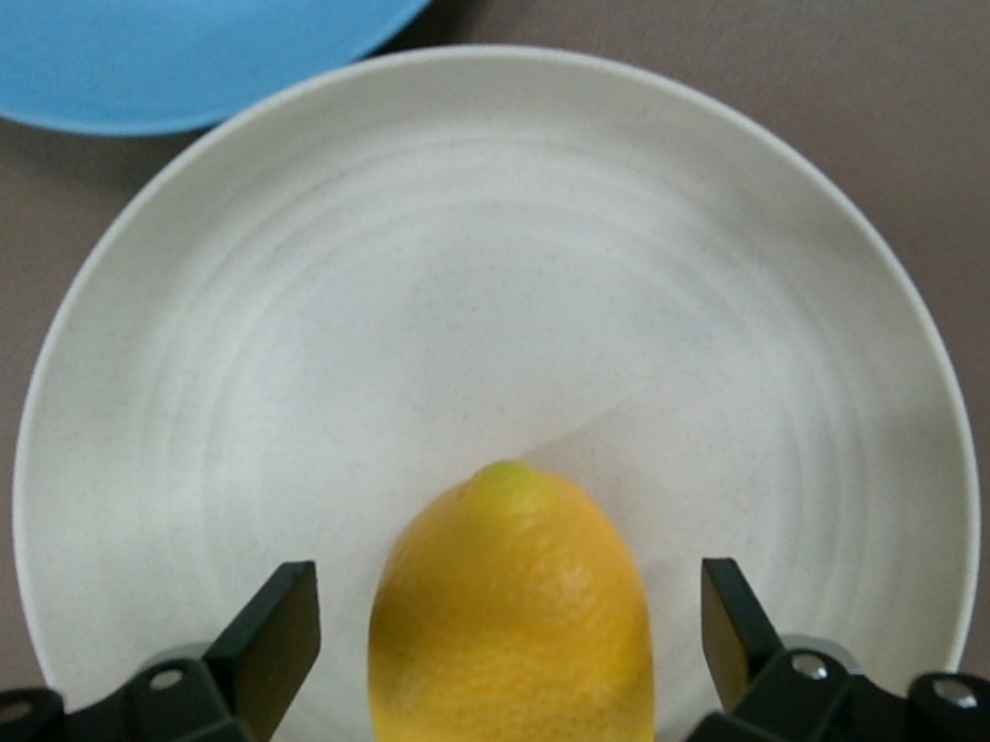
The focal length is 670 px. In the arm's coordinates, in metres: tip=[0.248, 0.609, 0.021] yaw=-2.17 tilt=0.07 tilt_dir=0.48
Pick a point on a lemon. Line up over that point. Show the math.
Lemon: pixel (508, 628)
Where the gripper would land: (509, 572)
Offset right in the image: about 0.004 m
Offset up in the image: about 0.004 m
Image right, in the arm's axes = (cos(yaw), sin(yaw)) = (cos(-2.17), sin(-2.17)) = (-0.564, -0.826)
Image up, in the arm's axes = (-sin(yaw), cos(yaw)) = (0.826, -0.564)
Move = offset right * image right + offset up * image up = 0.004 * (-0.564, -0.826) + 0.004 * (0.826, -0.564) = (0.001, -0.006) m
Target = tip + move = (0.248, 0.609) + (0.001, -0.006) = (0.249, 0.603) m
Distance to move = sqrt(0.001^2 + (-0.006)^2) = 0.006 m
Lined up before moving (within 0.02 m)? 0.006 < 0.02, so yes
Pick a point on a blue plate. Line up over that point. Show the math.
Blue plate: pixel (143, 23)
Where the gripper would land: (509, 572)
Offset right in the image: about -0.090 m
Offset up in the image: about 0.136 m
Image right, in the arm's axes = (cos(yaw), sin(yaw)) = (cos(-2.17), sin(-2.17)) = (-0.564, -0.826)
Image up, in the arm's axes = (-sin(yaw), cos(yaw)) = (0.826, -0.564)
Move = offset right * image right + offset up * image up = -0.090 * (-0.564, -0.826) + 0.136 * (0.826, -0.564) = (0.163, -0.002) m
Target = tip + move = (0.248, 0.609) + (0.163, -0.002) = (0.411, 0.607) m
Distance to move = sqrt(0.163^2 + (-0.002)^2) = 0.163 m
Lined up before moving (within 0.02 m)? 0.163 >= 0.02, so no
